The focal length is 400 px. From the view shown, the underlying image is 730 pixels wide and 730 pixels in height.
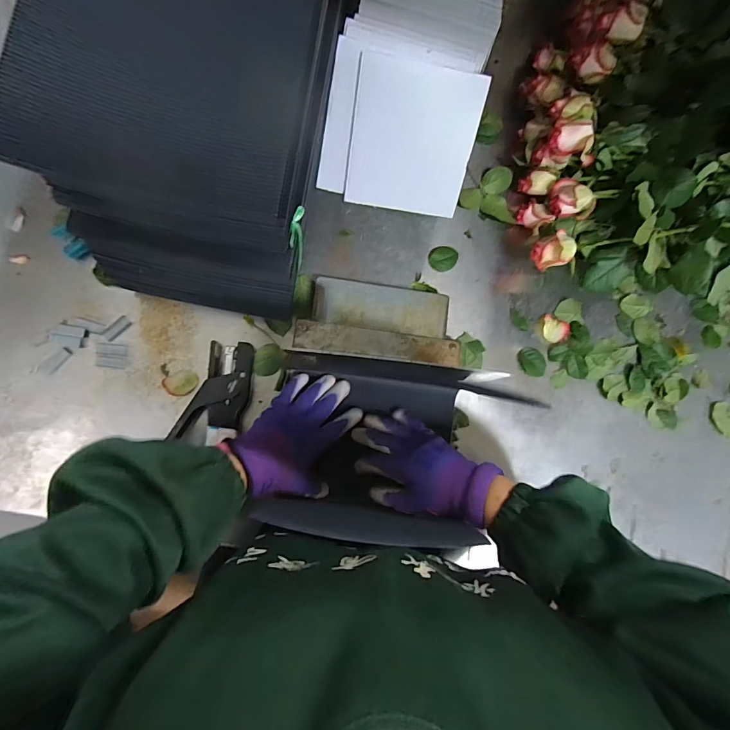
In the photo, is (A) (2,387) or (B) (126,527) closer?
(B) (126,527)

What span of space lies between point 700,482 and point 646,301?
0.282 m

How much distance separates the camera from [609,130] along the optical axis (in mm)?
490

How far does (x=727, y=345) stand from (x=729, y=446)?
15.5cm

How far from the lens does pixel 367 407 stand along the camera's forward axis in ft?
1.600

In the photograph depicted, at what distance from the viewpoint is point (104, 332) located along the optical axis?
48.5cm

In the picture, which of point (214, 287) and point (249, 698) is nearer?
point (249, 698)

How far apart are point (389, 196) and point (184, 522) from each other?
0.462 m

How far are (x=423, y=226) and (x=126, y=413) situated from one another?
0.460 m

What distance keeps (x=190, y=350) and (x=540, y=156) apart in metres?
0.537

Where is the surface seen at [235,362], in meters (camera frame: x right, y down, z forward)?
(-0.160, -0.004, 0.489)

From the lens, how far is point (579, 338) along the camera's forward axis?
0.561m

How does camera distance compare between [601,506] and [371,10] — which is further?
[371,10]

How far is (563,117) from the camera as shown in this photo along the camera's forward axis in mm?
507

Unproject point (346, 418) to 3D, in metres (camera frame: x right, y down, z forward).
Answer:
(-0.023, 0.065, 0.478)

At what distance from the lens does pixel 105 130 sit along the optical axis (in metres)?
0.321

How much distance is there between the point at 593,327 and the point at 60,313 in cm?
71.3

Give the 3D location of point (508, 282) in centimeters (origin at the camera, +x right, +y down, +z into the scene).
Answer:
(20.7, -11.9, 57.1)

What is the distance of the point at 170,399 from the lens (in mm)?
491

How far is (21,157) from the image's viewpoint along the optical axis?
29.2cm

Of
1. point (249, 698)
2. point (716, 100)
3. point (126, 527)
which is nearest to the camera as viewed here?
point (249, 698)

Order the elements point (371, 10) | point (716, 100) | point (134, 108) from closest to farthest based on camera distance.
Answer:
1. point (134, 108)
2. point (371, 10)
3. point (716, 100)

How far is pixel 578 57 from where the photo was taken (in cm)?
49.1
